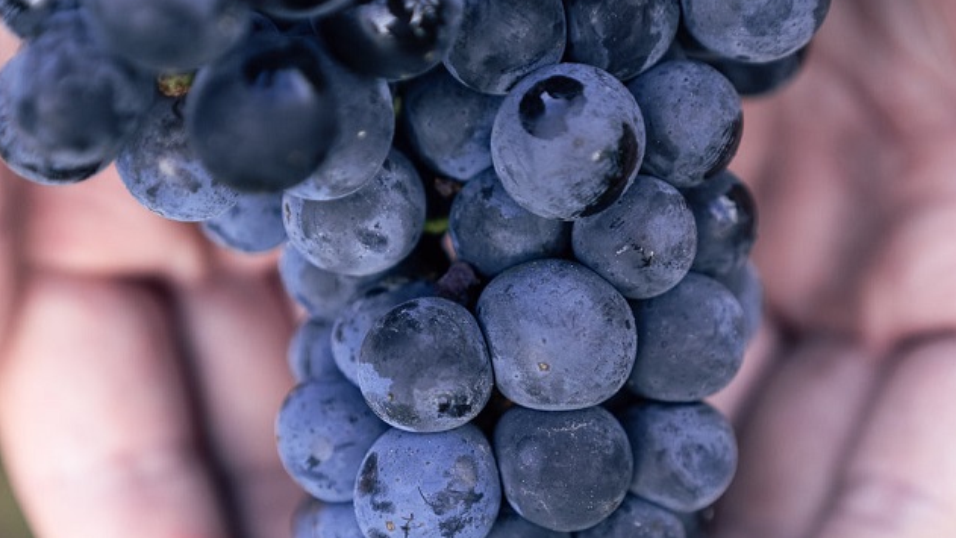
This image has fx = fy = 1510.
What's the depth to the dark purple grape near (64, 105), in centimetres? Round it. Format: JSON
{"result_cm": 14}
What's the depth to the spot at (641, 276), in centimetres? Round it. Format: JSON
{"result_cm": 16}
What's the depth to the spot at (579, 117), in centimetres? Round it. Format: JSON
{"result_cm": 15}
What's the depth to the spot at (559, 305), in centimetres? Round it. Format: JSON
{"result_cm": 15}
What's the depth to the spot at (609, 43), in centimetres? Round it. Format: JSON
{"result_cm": 15}
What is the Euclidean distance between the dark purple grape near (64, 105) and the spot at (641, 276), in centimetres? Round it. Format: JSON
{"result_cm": 6}
